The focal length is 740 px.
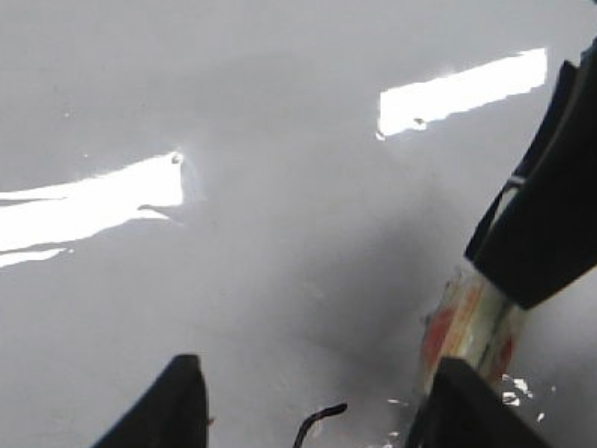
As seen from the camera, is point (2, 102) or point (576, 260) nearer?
point (576, 260)

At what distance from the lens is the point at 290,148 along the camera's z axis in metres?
0.31

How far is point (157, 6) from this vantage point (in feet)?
1.04

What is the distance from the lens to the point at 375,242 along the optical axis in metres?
0.31

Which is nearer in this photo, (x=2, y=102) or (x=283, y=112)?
(x=2, y=102)

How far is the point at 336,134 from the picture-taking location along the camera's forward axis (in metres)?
0.33

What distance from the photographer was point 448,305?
247mm

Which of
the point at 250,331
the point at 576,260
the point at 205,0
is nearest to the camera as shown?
the point at 576,260

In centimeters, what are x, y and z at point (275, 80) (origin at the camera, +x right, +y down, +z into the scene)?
(-1.0, -6.4, 32.8)

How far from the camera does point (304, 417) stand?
0.832 feet

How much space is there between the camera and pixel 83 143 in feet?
0.88

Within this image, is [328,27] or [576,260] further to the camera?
[328,27]

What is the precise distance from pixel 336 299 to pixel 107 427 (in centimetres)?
9.7

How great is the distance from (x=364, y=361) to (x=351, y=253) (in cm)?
4.5

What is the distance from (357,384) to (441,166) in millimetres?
126

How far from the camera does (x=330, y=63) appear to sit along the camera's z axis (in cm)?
35.0

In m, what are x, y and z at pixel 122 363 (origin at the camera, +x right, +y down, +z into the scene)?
(-0.055, 0.043, 0.236)

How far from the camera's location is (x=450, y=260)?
0.32 meters

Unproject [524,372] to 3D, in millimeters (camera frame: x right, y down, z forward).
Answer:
(93, 61, 309)

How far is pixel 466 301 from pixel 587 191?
53mm

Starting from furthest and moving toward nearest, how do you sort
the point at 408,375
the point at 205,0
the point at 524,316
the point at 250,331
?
the point at 205,0
the point at 408,375
the point at 250,331
the point at 524,316

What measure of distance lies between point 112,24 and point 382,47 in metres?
0.14

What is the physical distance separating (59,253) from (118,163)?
0.141 ft
